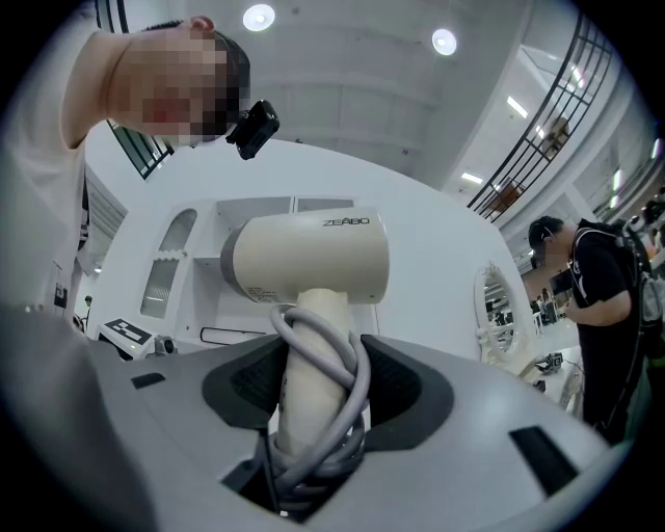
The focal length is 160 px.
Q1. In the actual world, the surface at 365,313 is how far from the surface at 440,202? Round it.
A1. around 51 in

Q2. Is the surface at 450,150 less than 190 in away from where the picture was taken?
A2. yes

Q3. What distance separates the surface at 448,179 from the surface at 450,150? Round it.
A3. around 28 in

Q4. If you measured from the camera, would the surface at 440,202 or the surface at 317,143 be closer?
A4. the surface at 440,202

